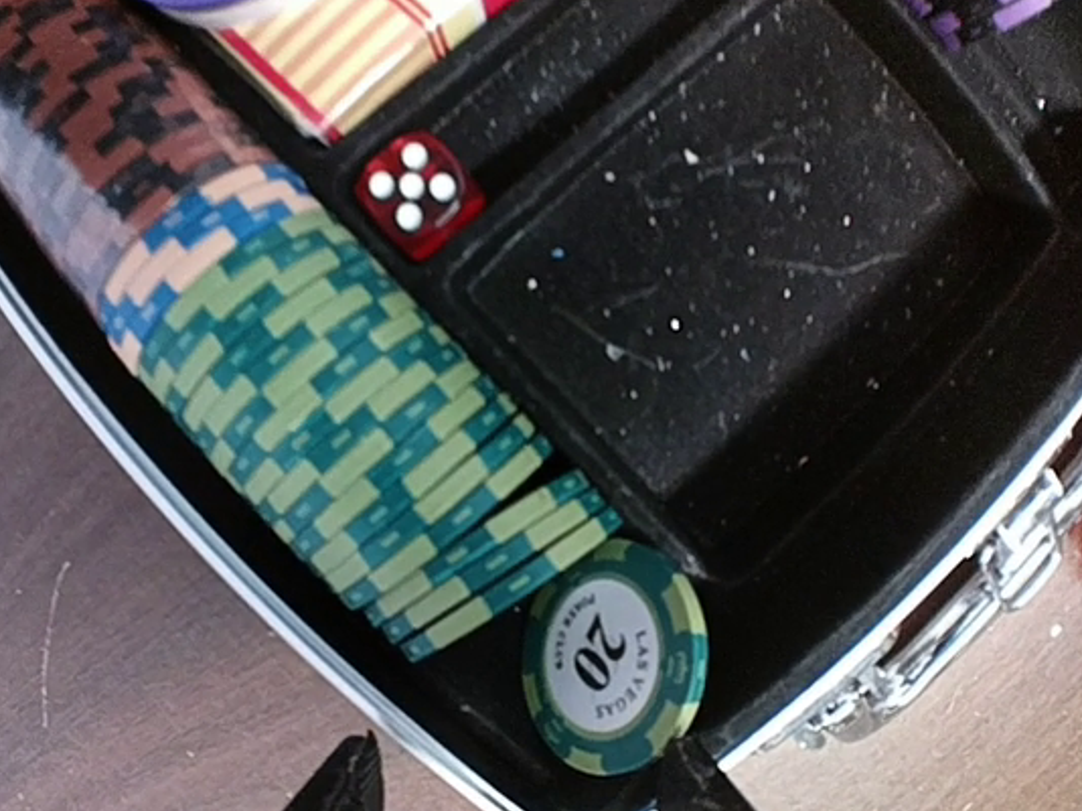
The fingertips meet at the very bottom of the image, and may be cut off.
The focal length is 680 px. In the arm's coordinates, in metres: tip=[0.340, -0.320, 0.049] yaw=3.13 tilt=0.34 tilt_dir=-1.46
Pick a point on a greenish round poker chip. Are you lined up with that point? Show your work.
Greenish round poker chip: at (619, 647)
Where the gripper would land: (523, 721)
Error right in the picture ≈ 0.016 m
Error up in the picture ≈ 0.016 m
Picture right, in the arm's axes = (cos(yaw), sin(yaw)) = (cos(3.13), sin(3.13)) = (-1.000, 0.012)
Picture up, in the arm's axes = (-sin(yaw), cos(yaw)) = (-0.012, -1.000)
Move = error right · picture right + error up · picture up = 0.016 · (-1.000, 0.012) + 0.016 · (-0.012, -1.000) = (-0.016, -0.016) m
New position = tip + move = (0.340, -0.320) + (-0.016, -0.016) = (0.324, -0.336) m
Length of the move = √((-0.016)² + (-0.016)²) = 0.023 m
Lined up (within 0.02 m)? 0.023 ≥ 0.02, so no
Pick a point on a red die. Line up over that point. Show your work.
Red die: at (420, 195)
Where the gripper would land: (523, 721)
Error right in the picture ≈ -0.016 m
Error up in the picture ≈ 0.087 m
Picture right, in the arm's axes = (cos(yaw), sin(yaw)) = (cos(3.13), sin(3.13)) = (-1.000, 0.012)
Picture up, in the arm's axes = (-sin(yaw), cos(yaw)) = (-0.012, -1.000)
Move = error right · picture right + error up · picture up = -0.016 · (-1.000, 0.012) + 0.087 · (-0.012, -1.000) = (0.015, -0.087) m
New position = tip + move = (0.340, -0.320) + (0.015, -0.087) = (0.355, -0.407) m
Length of the move = √(0.015² + (-0.087)²) = 0.088 m
Lined up before moving (within 0.02 m)? 0.088 ≥ 0.02, so no
